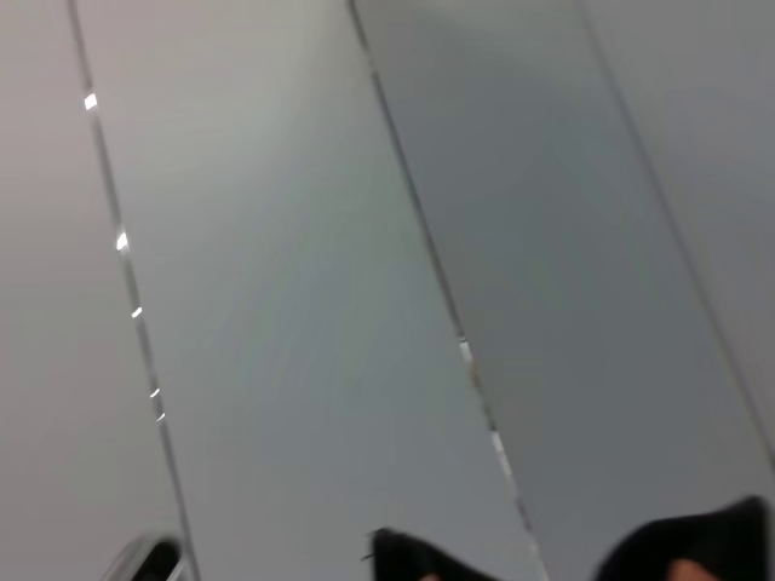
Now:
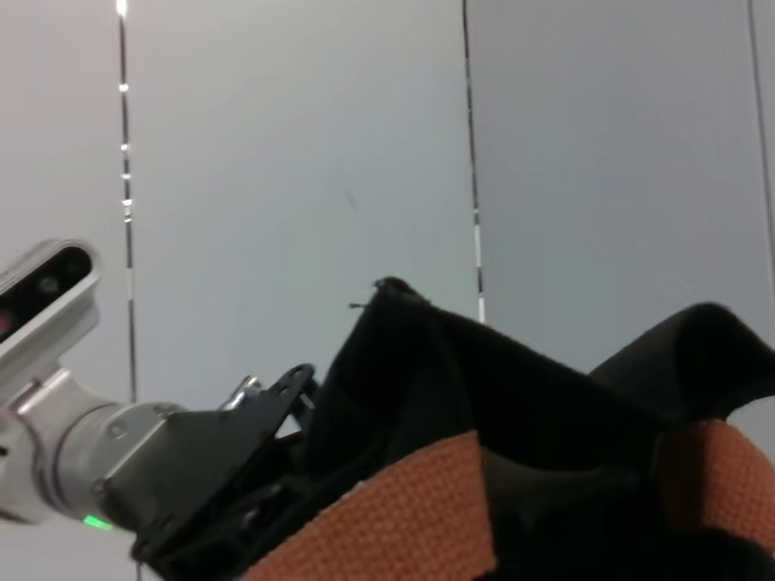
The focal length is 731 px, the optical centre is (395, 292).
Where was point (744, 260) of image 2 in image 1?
[699, 357]
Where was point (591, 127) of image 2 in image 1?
[538, 276]
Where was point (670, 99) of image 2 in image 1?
[593, 241]
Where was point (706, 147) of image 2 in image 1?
[635, 272]
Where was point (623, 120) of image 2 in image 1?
[562, 265]
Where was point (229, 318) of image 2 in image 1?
[276, 532]
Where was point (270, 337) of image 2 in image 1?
[317, 537]
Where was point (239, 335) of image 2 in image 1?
[288, 545]
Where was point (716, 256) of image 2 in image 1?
[676, 359]
